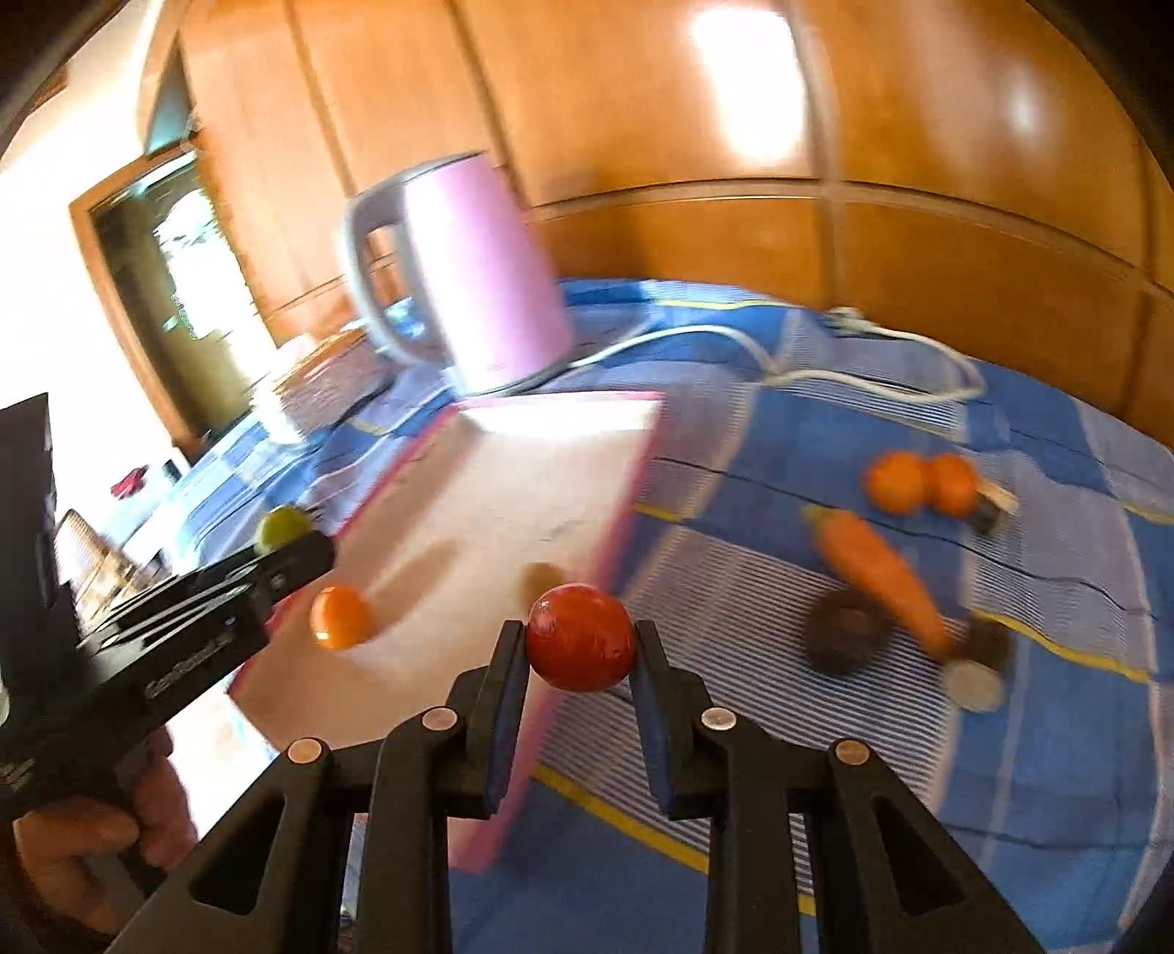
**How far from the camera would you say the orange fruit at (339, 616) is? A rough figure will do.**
22 centimeters

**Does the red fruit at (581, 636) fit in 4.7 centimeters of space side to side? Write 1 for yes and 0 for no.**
1

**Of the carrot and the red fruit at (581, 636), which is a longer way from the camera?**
the carrot

